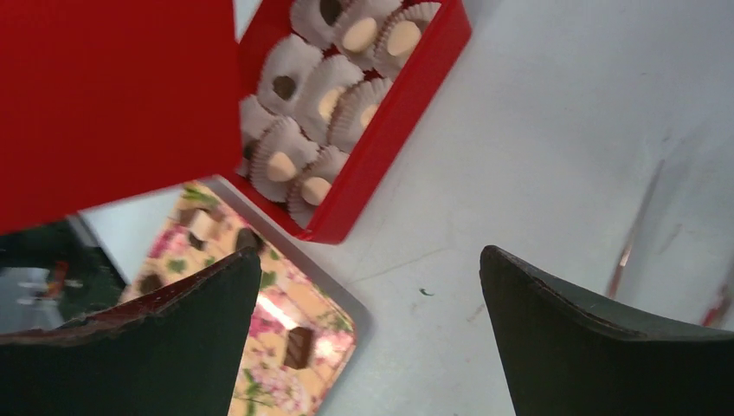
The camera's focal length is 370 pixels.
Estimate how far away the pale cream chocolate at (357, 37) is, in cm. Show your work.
Real size ≈ 4.0 cm
Edge pixels: (346, 49), (375, 21)
Size in pixels = √((375 − 346)² + (49 − 21)²) = 40 px
Depth = focal length × real size ÷ size in pixels = 370 × 4.0 ÷ 40 = 37.0 cm
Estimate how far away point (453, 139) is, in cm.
33.5
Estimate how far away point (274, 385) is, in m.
0.37
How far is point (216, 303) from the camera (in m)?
0.11
